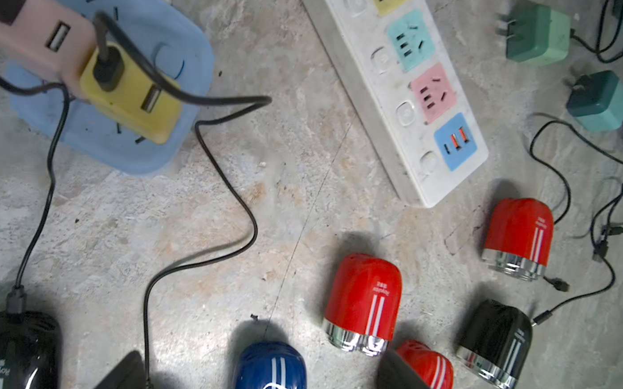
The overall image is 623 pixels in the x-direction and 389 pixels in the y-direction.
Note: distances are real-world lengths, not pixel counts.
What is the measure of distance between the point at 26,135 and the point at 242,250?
0.156 metres

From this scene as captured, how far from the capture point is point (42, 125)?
5.59 inches

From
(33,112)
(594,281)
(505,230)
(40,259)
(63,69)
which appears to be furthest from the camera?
(594,281)

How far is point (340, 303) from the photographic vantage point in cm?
23.6

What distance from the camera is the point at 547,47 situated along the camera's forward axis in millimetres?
314

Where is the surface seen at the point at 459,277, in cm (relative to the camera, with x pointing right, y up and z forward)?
(13.8, -7.5, 31.7)

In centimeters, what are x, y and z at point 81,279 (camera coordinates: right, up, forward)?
(-15.3, -5.3, 17.6)

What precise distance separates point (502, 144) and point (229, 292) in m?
0.298

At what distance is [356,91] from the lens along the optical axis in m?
0.244

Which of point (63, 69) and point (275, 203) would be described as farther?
point (275, 203)

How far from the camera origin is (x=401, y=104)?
0.801 ft

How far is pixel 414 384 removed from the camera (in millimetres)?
81

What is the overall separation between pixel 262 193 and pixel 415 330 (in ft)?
0.626

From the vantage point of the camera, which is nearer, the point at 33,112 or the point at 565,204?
the point at 33,112

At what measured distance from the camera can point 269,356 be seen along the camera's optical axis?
213mm

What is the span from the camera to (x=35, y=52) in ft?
0.346

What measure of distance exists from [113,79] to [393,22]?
0.669ft

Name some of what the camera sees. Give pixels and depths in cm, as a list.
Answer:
- blue socket block (162, 29): 16.8 cm
- yellow adapter (136, 105): 12.4 cm
- pink adapter (33, 29): 10.5 cm
